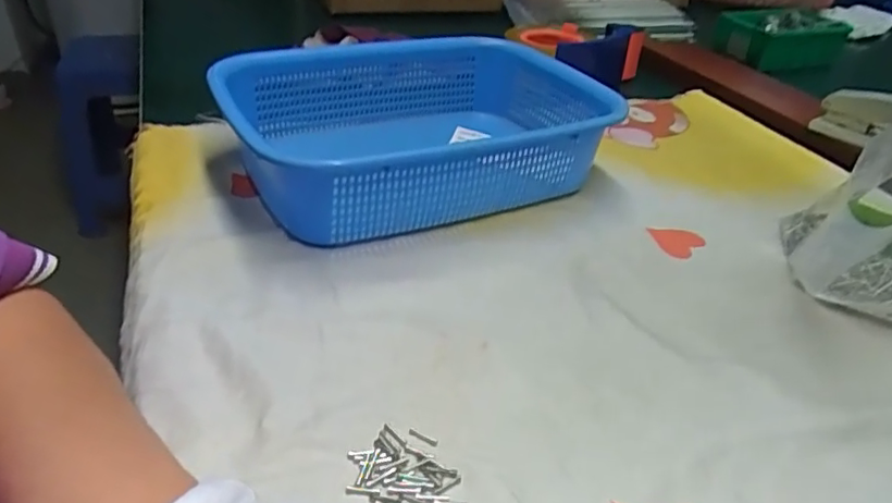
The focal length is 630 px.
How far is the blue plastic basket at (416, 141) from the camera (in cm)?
49.8
